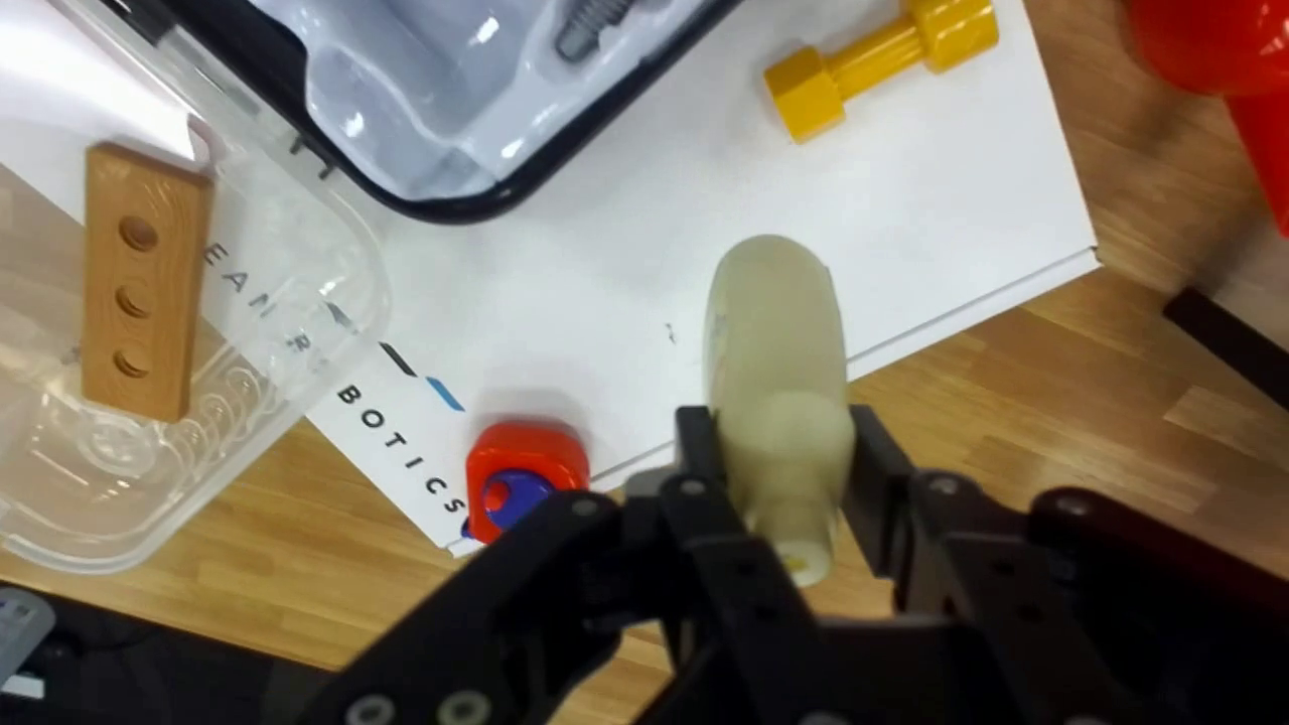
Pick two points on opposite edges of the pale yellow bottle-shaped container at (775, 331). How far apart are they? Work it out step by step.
True span ≈ 2.8 cm
Opposite edges: (715, 418), (848, 404)
Apparent span = sqrt((848 - 715)^2 + (418 - 404)^2) = 134 px
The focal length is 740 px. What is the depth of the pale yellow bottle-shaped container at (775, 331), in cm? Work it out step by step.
Depth = focal length * true span / apparent span = 740 * 2.8 / 134 = 15.5 cm
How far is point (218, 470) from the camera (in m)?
0.300
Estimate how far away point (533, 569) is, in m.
0.103
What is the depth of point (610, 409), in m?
0.332
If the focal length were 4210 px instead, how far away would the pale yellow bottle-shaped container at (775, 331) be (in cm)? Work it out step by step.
Depth = focal length * true span / apparent span = 4210 * 2.8 / 134 = 88.0 cm
